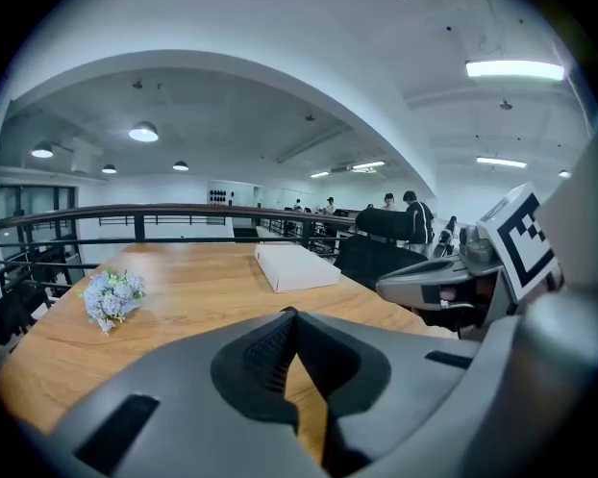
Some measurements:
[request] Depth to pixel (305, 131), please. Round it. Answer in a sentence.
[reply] The camera sees pixel (305, 131) at a depth of 3.5 m.
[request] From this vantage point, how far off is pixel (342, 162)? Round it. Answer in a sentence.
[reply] Judging by eye, pixel (342, 162) is 4.9 m from the camera.
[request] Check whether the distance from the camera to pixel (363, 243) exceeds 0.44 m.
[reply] yes
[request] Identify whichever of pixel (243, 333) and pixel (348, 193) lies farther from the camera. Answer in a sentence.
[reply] Out of pixel (243, 333) and pixel (348, 193), the one further from the camera is pixel (348, 193).
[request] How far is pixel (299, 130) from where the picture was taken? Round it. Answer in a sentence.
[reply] The range from the camera to pixel (299, 130) is 3.5 m.
